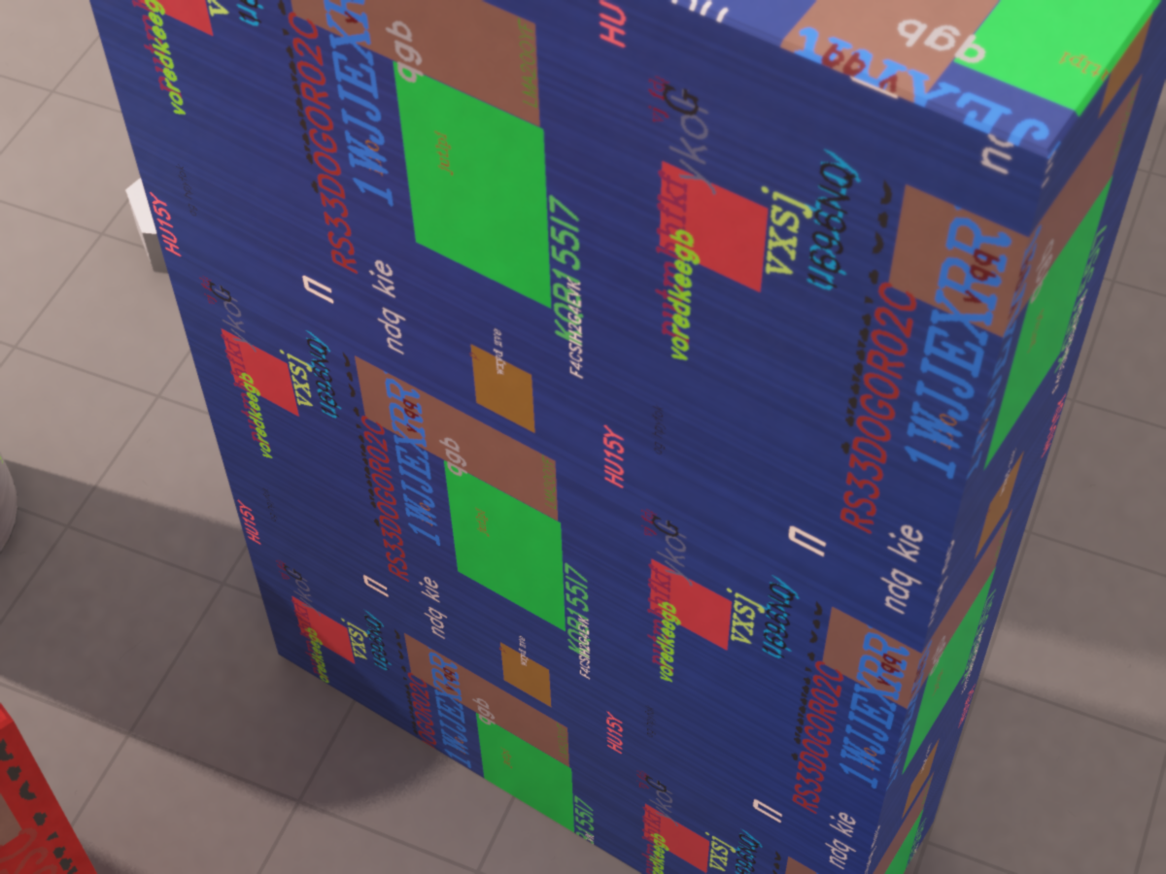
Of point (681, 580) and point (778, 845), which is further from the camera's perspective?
point (778, 845)

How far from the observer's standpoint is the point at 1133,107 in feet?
0.963

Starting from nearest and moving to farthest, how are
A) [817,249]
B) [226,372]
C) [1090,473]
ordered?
[817,249] < [226,372] < [1090,473]

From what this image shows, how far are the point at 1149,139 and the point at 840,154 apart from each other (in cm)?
45.9

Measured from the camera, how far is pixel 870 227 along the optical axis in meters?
0.285

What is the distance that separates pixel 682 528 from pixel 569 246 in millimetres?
74

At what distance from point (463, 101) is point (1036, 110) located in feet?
0.341

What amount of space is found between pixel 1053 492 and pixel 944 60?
0.360 meters

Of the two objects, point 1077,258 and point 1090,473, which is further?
point 1090,473

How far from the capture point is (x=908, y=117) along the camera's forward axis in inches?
10.40

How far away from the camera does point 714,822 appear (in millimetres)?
474

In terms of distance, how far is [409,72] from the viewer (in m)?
0.324

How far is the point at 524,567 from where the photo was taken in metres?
0.433

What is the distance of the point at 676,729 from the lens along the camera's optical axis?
0.448 meters

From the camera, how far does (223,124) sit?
0.371 meters

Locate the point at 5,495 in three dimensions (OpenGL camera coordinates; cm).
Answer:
(-18.1, -1.8, -58.7)

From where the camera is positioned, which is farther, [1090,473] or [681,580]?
[1090,473]

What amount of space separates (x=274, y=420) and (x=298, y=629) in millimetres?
110

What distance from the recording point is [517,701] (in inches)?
19.34

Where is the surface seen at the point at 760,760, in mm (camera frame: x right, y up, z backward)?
(41, -75, -434)

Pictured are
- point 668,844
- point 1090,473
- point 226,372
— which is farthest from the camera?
point 1090,473

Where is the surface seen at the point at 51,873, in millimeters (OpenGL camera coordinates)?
(-113, -93, -398)

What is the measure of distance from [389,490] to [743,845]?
128 millimetres
